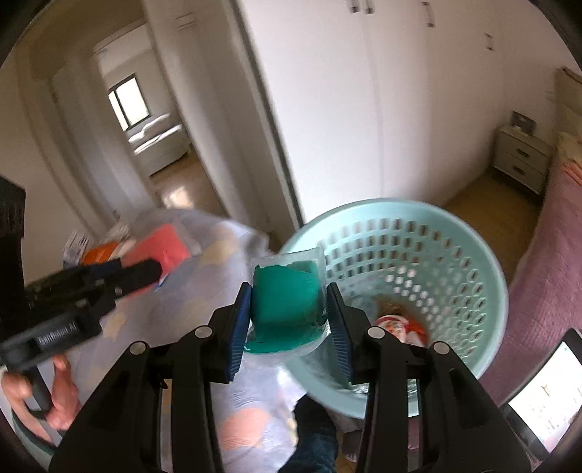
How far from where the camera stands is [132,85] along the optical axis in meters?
3.153

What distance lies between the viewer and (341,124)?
1.879 ft

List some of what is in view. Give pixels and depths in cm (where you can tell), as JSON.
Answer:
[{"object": "screen", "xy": [540, 390]}, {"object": "basket", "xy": [485, 262]}, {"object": "green packet", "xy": [286, 300], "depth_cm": 11.0}, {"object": "red packet", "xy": [160, 247], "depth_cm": 15.9}]

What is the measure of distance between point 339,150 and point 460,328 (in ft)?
1.820

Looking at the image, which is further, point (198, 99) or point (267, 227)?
point (267, 227)

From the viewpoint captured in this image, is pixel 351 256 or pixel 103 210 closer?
pixel 351 256

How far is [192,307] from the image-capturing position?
0.236 metres

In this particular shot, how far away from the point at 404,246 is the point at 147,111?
18.134 ft

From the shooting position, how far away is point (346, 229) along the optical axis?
1.023 feet

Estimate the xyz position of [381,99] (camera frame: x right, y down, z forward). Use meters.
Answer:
(0.288, -0.436, 0.582)

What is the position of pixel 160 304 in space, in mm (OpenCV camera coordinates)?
(-169, 89, 249)

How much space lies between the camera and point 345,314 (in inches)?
3.48

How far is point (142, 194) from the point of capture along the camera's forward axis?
6.677 ft

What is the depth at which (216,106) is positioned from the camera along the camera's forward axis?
2.925 ft

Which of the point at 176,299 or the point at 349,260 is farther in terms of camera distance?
the point at 349,260

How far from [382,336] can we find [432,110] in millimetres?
1028

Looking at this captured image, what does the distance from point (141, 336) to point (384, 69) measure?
0.863 meters

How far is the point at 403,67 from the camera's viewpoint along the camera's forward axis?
21.17 inches
